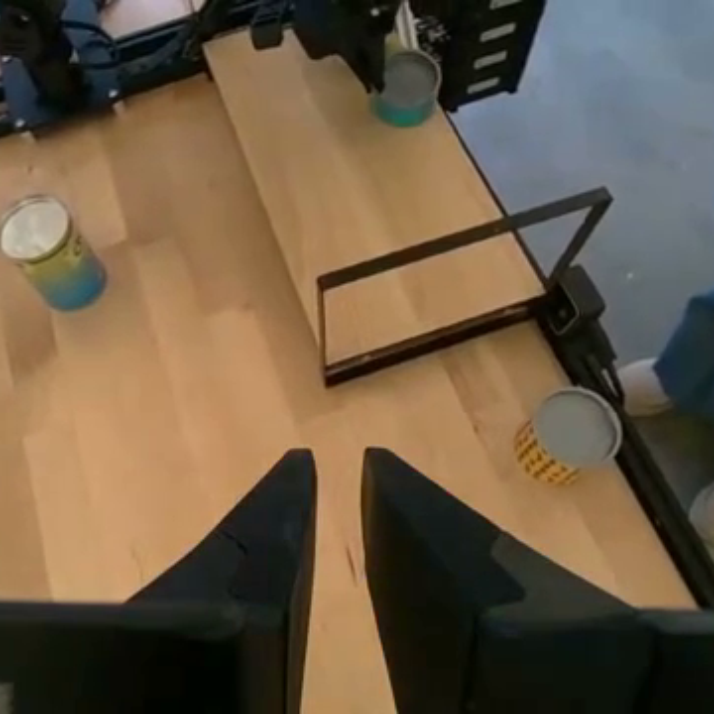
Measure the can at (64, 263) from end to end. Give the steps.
True size ≈ 11.0 cm
Edges: (13, 207), (96, 298)
Size in pixels = √((96 - 13)² + (298 - 207)²) = 123 px
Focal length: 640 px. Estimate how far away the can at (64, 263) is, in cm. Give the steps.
Distance from the camera = focal length × true size / size in pixels = 640 × 11.0 / 123 = 57.2 cm
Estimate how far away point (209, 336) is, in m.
0.605
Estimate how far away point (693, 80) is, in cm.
177.8
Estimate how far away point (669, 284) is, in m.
1.509
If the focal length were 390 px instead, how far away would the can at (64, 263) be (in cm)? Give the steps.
Distance from the camera = focal length × true size / size in pixels = 390 × 11.0 / 123 = 34.9 cm
